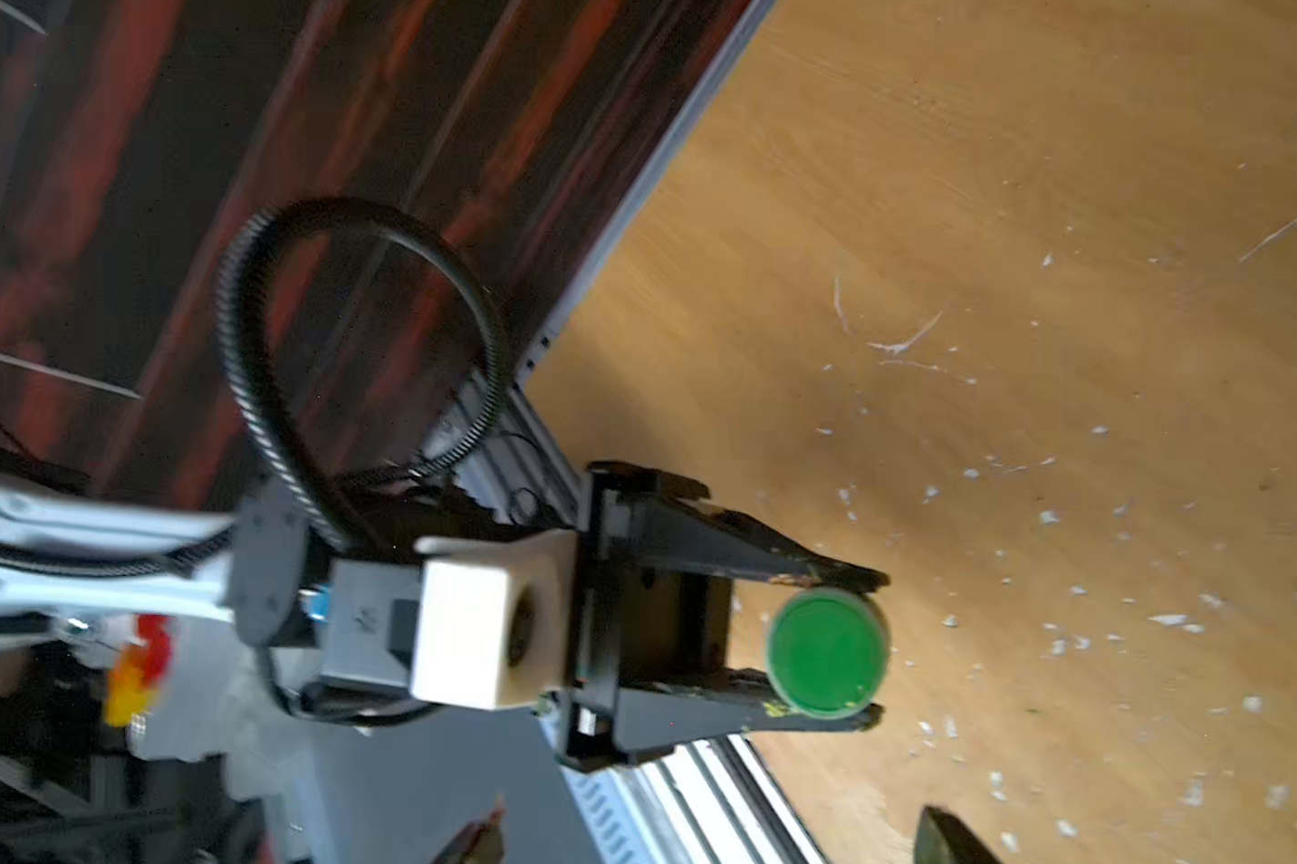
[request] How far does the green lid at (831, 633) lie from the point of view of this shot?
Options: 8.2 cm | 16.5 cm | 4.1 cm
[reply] 16.5 cm
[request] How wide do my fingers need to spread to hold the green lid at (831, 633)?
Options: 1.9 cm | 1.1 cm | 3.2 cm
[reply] 3.2 cm
